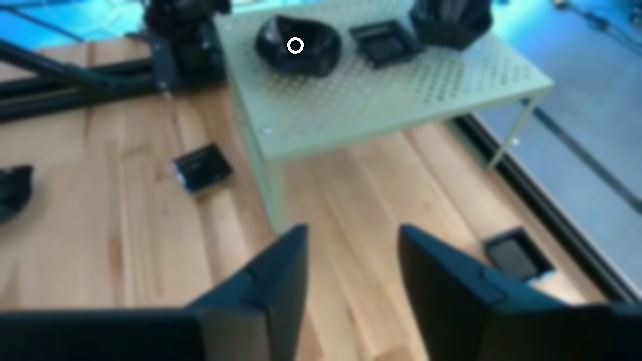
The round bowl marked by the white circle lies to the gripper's left.
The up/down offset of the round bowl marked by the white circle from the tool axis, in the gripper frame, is 0.068 meters up.
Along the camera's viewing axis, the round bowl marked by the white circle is 0.318 meters out.
